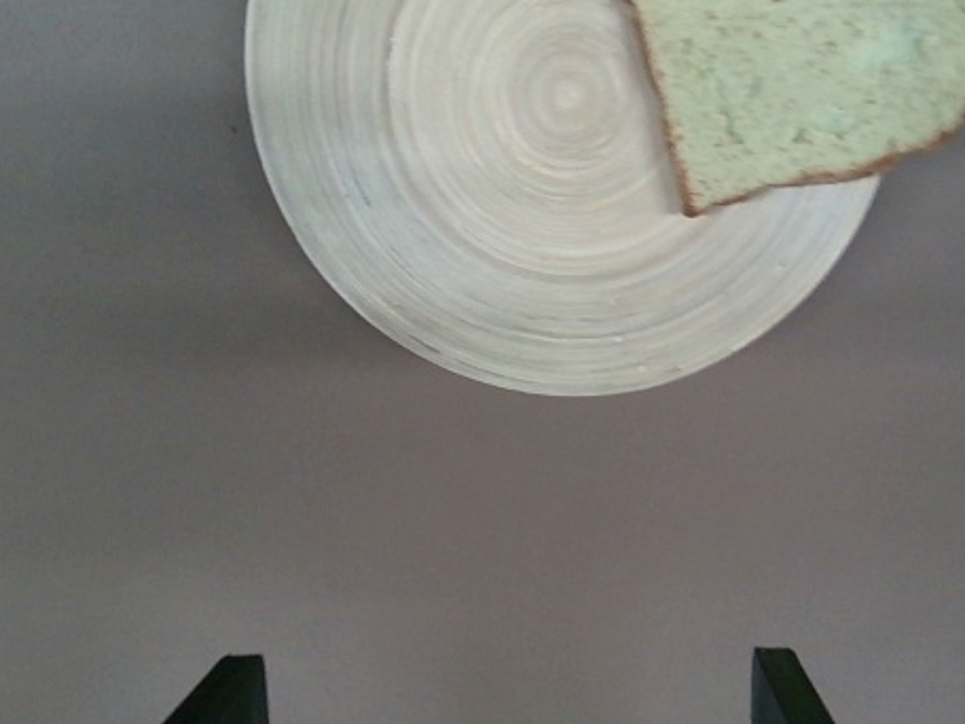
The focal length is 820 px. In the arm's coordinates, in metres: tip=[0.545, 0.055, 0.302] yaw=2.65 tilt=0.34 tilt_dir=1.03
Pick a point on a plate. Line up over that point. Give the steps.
Plate: at (453, 104)
Where the gripper would land: (553, 241)
Error right in the image ≈ -0.049 m
Error up in the image ≈ 0.072 m
Image right, in the arm's axes = (cos(yaw), sin(yaw)) = (cos(2.65), sin(2.65)) = (-0.882, 0.472)
Image up, in the arm's axes = (-sin(yaw), cos(yaw)) = (-0.472, -0.882)
Move = error right × image right + error up × image up = -0.049 × (-0.882, 0.472) + 0.072 × (-0.472, -0.882) = (0.009, -0.087) m
Goal = tip + move = (0.545, 0.055) + (0.009, -0.087) = (0.554, -0.032) m
Length of the move = √(0.009² + (-0.087)²) = 0.087 m
Already lined up (within 0.02 m)? 0.087 ≥ 0.02, so no
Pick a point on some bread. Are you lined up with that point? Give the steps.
Bread: at (815, 51)
Where the gripper would land: (553, 241)
Error right in the image ≈ 0.119 m
Error up in the image ≈ 0.096 m
Image right, in the arm's axes = (cos(yaw), sin(yaw)) = (cos(2.65), sin(2.65)) = (-0.882, 0.472)
Image up, in the arm's axes = (-sin(yaw), cos(yaw)) = (-0.472, -0.882)
Move = error right × image right + error up × image up = 0.119 × (-0.882, 0.472) + 0.096 × (-0.472, -0.882) = (-0.150, -0.029) m
Goal = tip + move = (0.545, 0.055) + (-0.150, -0.029) = (0.395, 0.026) m
Length of the move = √((-0.150)² + (-0.029)²) = 0.153 m
Lined up (within 0.02 m)? 0.153 ≥ 0.02, so no
